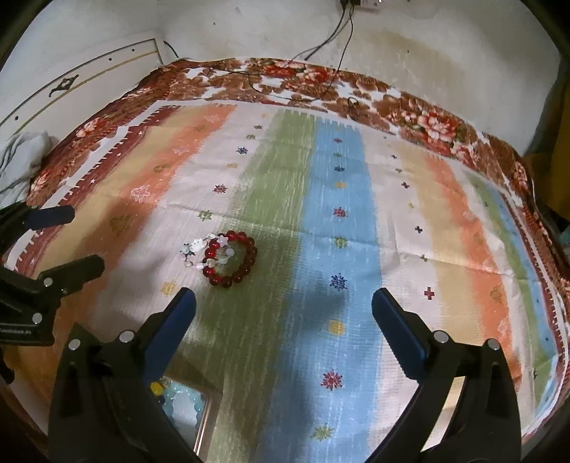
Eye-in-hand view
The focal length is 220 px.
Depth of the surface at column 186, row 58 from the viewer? 0.777 metres
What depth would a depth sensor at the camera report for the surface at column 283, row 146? 0.426 metres
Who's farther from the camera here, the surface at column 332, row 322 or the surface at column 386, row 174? the surface at column 386, row 174
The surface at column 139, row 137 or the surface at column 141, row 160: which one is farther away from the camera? the surface at column 139, row 137
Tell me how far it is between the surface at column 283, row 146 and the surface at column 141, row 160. 0.298 metres
